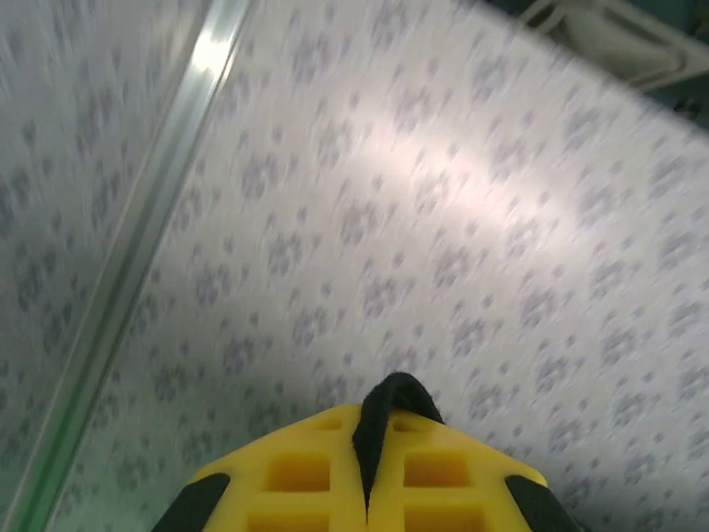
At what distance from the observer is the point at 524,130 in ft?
1.51

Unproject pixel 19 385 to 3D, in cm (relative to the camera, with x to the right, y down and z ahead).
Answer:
(-29.6, 10.3, 37.4)

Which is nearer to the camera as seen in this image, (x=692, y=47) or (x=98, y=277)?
(x=98, y=277)

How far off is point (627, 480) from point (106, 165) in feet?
2.26

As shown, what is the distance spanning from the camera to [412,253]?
48.1 cm

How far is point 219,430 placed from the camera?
0.51 meters

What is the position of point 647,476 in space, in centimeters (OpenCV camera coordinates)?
(37.1, 27.0, 55.4)

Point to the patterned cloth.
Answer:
(443, 222)

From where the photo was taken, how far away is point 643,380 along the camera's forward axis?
0.53m

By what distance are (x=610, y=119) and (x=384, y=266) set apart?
0.29 meters

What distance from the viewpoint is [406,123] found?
453 mm

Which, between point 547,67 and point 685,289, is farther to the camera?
point 685,289

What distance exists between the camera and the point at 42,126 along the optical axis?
0.870ft

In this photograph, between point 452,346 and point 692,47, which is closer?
point 452,346

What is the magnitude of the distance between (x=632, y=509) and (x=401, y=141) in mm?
557

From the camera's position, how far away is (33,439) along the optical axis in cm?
44.9

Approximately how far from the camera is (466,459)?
0.223ft

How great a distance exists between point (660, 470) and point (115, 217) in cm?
70.9
